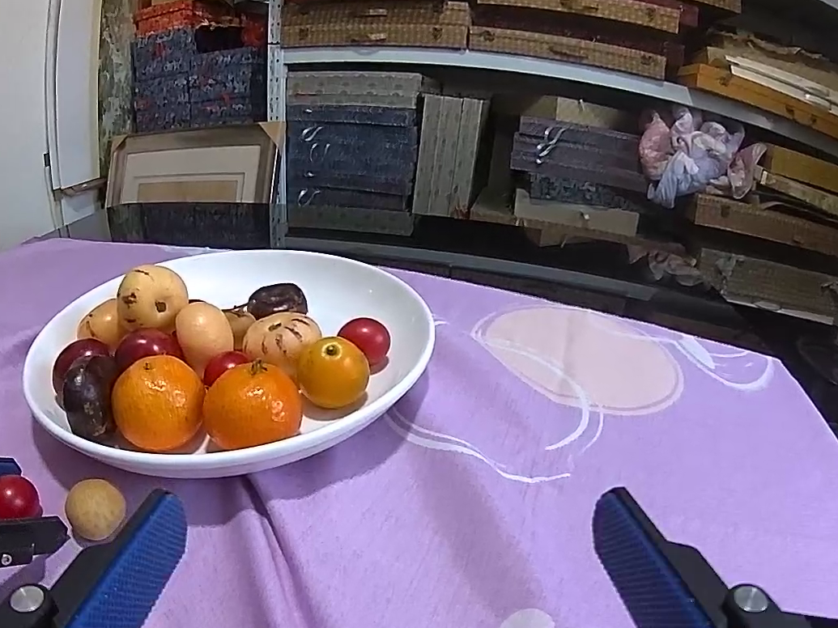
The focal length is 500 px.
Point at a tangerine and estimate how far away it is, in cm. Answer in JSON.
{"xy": [254, 401], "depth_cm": 21.2}
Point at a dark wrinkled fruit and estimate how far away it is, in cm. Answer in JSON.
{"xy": [87, 383], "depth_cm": 19.8}
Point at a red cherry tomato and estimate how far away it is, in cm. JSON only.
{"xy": [11, 496], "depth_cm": 17.2}
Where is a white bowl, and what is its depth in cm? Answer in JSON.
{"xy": [339, 288], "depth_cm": 37.4}
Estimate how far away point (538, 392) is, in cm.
30.4
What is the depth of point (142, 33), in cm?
134.5
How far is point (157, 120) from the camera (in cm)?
148.0
